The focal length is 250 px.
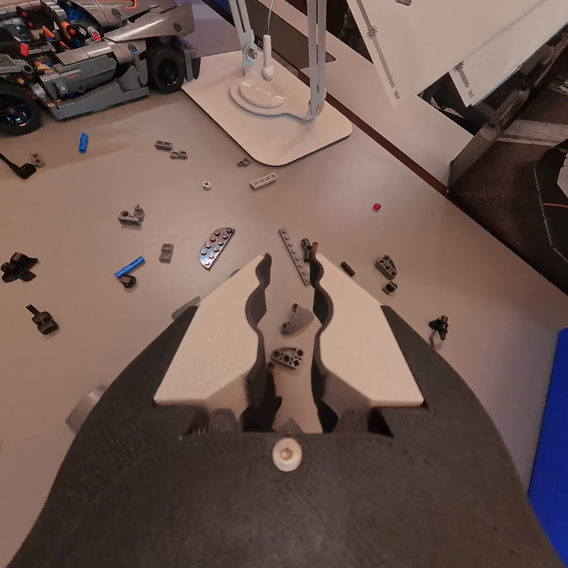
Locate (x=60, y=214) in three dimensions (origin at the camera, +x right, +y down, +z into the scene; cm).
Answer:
(-19.1, -6.1, 22.1)

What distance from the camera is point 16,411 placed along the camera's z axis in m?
0.160

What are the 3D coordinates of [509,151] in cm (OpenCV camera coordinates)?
(23.4, -13.9, 25.3)

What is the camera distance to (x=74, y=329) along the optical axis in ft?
0.605

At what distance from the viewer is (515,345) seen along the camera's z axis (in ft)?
0.777

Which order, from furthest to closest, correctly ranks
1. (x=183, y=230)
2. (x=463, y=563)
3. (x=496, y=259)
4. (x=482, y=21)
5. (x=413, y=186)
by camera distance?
(x=413, y=186)
(x=496, y=259)
(x=183, y=230)
(x=482, y=21)
(x=463, y=563)

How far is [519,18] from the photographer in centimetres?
14.4

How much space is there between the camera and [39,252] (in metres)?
0.204

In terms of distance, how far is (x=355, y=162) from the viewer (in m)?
0.318

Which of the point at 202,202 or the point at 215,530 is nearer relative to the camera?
the point at 215,530

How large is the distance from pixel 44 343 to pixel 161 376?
169mm

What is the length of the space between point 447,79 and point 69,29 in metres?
1.165

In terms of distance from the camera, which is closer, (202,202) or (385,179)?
(202,202)

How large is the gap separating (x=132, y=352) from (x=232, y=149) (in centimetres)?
23.7

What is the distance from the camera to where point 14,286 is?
19.0 centimetres

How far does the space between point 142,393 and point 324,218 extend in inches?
9.41

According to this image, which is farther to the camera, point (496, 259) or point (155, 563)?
point (496, 259)

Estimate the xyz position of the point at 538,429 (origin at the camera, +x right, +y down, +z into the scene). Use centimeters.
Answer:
(21.0, 11.8, 20.5)

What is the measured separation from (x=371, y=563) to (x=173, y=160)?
1.041 feet

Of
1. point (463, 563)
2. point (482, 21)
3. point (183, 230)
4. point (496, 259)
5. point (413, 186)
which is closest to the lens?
point (463, 563)

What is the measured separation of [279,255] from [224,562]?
0.212 metres

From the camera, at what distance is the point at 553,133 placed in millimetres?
223

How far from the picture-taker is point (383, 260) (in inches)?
9.70
